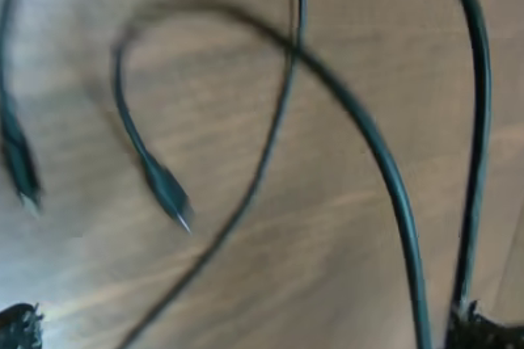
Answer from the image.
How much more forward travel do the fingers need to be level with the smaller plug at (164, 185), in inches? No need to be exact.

5 inches

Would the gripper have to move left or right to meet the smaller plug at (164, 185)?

left

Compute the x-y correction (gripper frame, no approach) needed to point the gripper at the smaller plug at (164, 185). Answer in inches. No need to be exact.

2 inches left / 1 inch down

